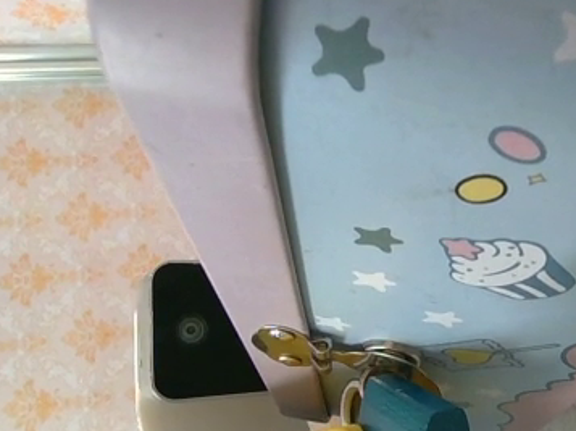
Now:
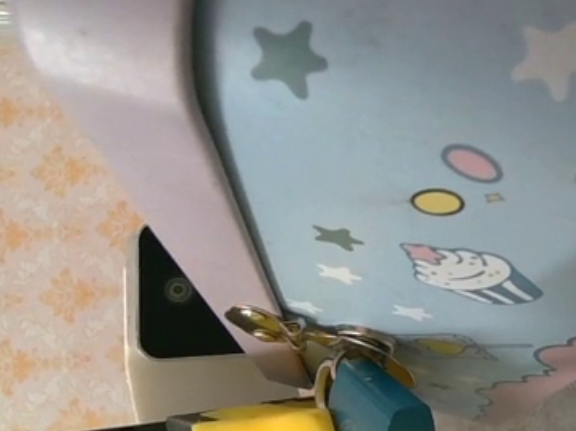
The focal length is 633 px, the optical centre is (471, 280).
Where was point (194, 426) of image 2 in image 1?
moved
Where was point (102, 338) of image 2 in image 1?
[122, 377]
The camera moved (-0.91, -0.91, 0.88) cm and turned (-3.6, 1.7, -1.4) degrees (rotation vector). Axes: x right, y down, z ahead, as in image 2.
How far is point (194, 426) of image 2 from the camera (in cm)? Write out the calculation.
Same point in image 1: it moved, so can't triangulate
Estimated depth ≈ 12.7 cm
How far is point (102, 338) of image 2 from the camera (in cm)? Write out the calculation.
Same point in image 1: (122, 377)
Lens distortion: small
With the camera's turn undone = (122, 377) rotated by (3.6, -1.7, 1.4) degrees = (98, 329)
Shift in y = 329 − 338 = -9 px, too small to triangulate
Estimated depth ≈ 69.3 cm
